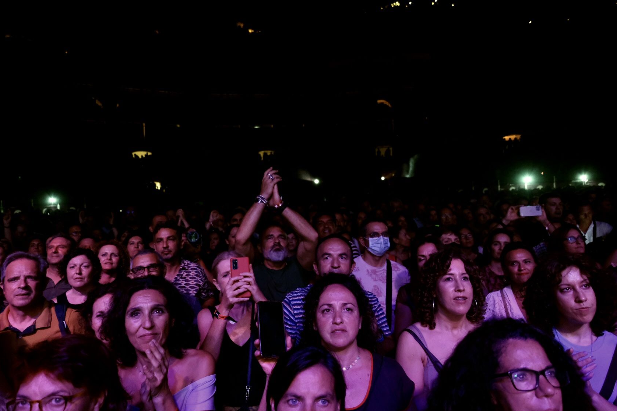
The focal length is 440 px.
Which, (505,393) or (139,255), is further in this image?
(139,255)

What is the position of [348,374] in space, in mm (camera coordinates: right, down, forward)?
(208, 881, 2287)

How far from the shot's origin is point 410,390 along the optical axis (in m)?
2.28

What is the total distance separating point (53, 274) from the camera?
4752mm

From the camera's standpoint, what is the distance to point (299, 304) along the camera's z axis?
2.78m

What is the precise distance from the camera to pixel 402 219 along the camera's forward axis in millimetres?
7461

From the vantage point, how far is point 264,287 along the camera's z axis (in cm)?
391

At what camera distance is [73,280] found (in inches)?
148

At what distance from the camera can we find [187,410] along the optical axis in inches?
87.9

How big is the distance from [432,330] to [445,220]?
16.5 ft

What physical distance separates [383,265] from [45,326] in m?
2.81

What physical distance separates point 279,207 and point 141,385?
2.12 m

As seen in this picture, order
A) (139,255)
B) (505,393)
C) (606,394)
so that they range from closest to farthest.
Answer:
(505,393)
(606,394)
(139,255)

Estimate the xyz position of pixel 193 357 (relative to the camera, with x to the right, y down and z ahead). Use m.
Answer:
(-0.63, 0.84, 2.40)

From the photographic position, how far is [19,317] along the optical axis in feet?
10.1

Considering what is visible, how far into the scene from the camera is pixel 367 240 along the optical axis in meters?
4.19

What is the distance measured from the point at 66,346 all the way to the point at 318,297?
4.18 feet

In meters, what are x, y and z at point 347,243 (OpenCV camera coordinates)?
(0.33, 0.32, 3.69)

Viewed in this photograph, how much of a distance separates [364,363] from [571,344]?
46.8 inches

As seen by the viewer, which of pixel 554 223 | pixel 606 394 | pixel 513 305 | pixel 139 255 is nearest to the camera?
pixel 606 394

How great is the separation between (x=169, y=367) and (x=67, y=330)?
3.99 ft

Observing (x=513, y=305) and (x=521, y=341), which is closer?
(x=521, y=341)

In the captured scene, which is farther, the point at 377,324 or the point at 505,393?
the point at 377,324
